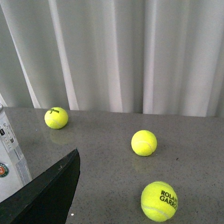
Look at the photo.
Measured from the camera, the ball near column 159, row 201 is 319 mm away.
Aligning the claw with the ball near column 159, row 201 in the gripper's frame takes 26 mm to the right and 221 mm down.
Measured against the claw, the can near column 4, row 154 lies left.
